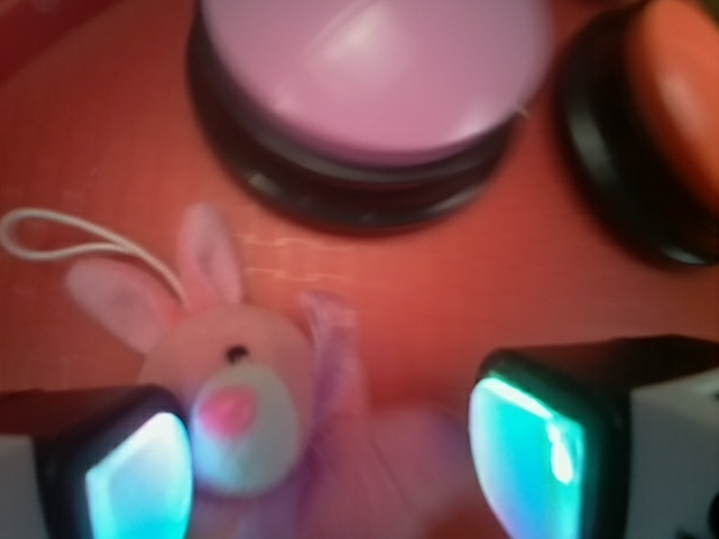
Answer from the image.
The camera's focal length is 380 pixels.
Query: How much distance separates the camera from the spot at (x=405, y=397)?
Result: roughly 4.0 inches
Query: So how far away from us is the spot at (x=131, y=256) in this picture?
Result: roughly 3.7 inches
Query: How far are the spot at (x=57, y=89) and the spot at (x=131, y=256) from each other?
Result: roughly 2.1 inches
Query: Estimate the camera's range to the spot at (x=198, y=177).
Result: roughly 3.9 inches
Query: At what distance from the camera does the spot at (x=57, y=89) appear?
Result: roughly 3.7 inches
